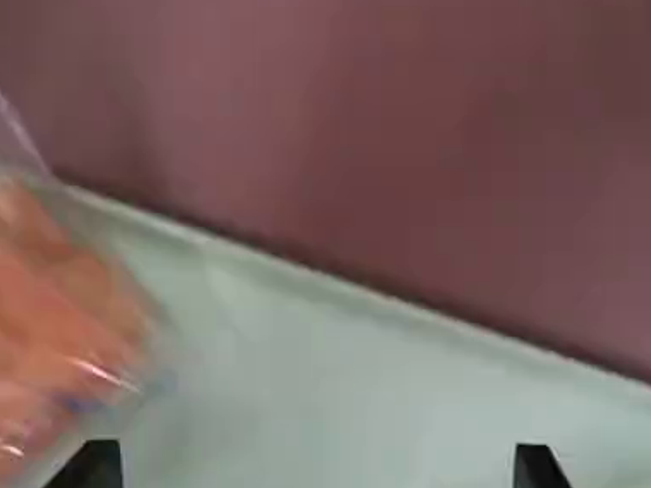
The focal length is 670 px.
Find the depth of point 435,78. About 0.242 meters.
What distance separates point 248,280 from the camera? About 0.251 meters.
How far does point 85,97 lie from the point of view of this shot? About 0.241 meters.
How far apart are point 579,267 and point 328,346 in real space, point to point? About 0.102 meters.
